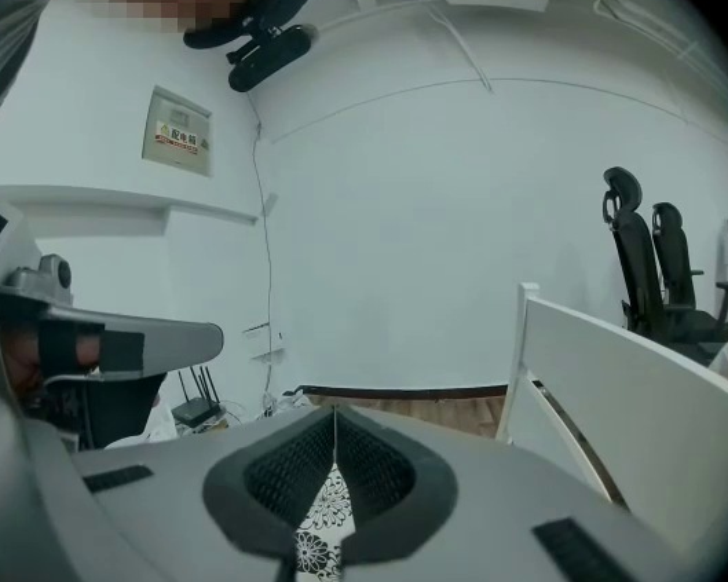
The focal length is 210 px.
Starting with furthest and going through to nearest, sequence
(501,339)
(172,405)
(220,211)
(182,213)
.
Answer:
(501,339) → (220,211) → (182,213) → (172,405)

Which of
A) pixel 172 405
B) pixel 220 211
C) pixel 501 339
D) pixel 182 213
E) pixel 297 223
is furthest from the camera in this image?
pixel 297 223

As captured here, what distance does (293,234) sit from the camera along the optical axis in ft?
4.427

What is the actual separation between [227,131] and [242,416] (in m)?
1.833

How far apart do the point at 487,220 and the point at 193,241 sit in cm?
157.8

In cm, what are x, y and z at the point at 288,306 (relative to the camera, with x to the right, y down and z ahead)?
(-54.4, 10.6, 142.4)

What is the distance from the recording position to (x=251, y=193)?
4.005 feet

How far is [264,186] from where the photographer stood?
130.0 cm

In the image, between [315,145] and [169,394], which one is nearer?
[169,394]

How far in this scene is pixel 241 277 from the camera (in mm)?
1151

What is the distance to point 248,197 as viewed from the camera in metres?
1.195

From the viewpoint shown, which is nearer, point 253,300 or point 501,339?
point 501,339

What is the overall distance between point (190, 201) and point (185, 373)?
879 mm

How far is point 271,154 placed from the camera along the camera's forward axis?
51.29 inches

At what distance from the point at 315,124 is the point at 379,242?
95.5 centimetres

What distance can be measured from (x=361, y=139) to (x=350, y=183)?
30.2 centimetres

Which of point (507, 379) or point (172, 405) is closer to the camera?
point (172, 405)

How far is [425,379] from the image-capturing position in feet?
4.120

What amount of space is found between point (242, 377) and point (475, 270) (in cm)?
148.9

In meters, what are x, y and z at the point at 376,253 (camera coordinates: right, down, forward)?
(0.075, -0.222, 1.238)

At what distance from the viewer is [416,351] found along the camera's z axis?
4.096ft

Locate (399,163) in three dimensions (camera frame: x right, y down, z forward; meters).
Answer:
(0.224, -0.753, 1.141)

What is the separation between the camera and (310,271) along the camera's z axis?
1353 millimetres
